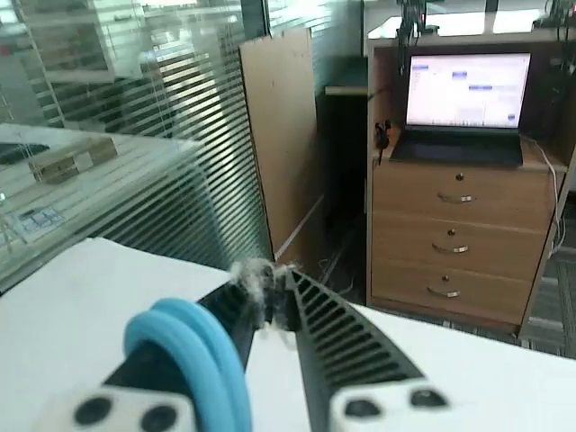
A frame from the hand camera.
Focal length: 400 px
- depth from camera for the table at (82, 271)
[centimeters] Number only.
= 67.8
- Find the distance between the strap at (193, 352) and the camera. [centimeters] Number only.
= 9.1
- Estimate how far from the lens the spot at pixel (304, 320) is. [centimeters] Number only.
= 10.8
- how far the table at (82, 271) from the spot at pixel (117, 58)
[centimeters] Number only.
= 42.1
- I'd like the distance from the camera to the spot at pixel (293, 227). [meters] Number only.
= 1.492
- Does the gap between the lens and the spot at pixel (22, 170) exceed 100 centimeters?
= No.
